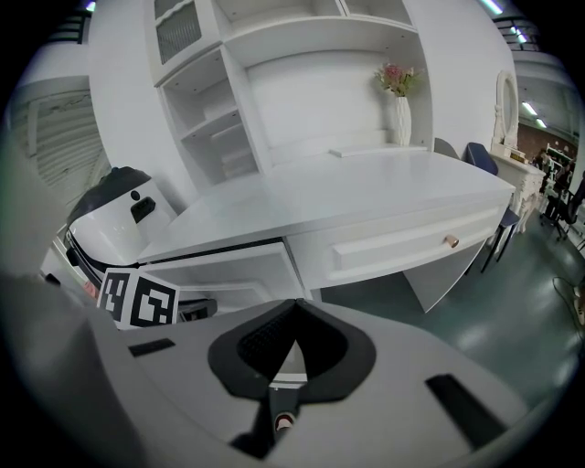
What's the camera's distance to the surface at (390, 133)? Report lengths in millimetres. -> The surface at (390, 133) sits about 536 millimetres away.
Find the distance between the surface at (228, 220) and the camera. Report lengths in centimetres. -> Maybe 22.4 centimetres.
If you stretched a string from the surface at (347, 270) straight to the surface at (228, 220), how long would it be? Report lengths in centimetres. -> About 22.8 centimetres.
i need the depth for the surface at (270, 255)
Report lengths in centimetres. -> Somewhere near 17.9 centimetres.
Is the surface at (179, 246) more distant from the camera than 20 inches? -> No
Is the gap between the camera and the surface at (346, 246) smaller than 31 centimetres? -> Yes
